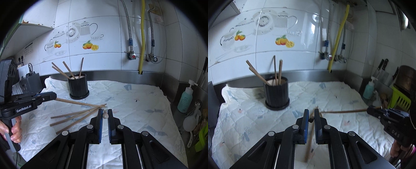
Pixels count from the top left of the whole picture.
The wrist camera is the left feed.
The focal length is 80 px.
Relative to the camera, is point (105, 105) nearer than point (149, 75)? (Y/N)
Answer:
Y
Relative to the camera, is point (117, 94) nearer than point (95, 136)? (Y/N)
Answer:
N
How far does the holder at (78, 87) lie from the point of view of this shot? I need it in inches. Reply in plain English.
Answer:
The holder at (78, 87) appears at a camera distance of 14.8 in.
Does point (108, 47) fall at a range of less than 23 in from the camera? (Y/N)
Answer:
Y
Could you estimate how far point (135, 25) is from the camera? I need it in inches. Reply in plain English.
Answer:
Measured from the camera, point (135, 25) is 13.4 in away.
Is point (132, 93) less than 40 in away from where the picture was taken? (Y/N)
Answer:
Y
